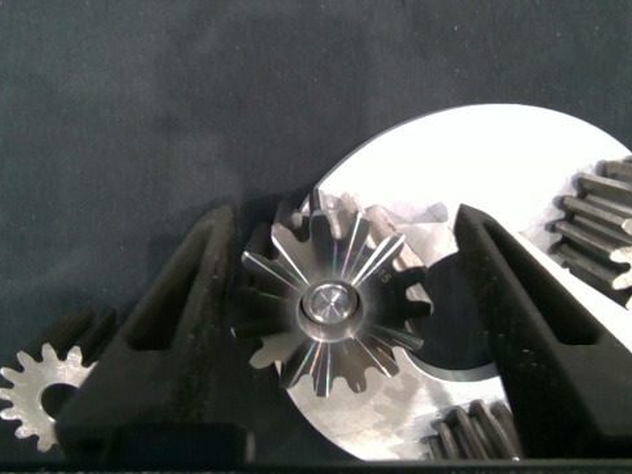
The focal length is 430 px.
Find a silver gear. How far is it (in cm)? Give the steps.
Pixel: (332, 278)
Edge pixels: (330, 211), (343, 376)
Size in pixels = sqrt((343 - 330)**2 + (376 - 211)**2) = 166 px
Real size ~ 4.4 cm
Distance from the camera = focal length * real size / size in pixels = 430 * 4.4 / 166 = 11.4 cm
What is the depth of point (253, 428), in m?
0.164
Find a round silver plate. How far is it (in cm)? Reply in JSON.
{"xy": [493, 157], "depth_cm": 13.1}
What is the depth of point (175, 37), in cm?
12.3
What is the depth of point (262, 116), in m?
0.130
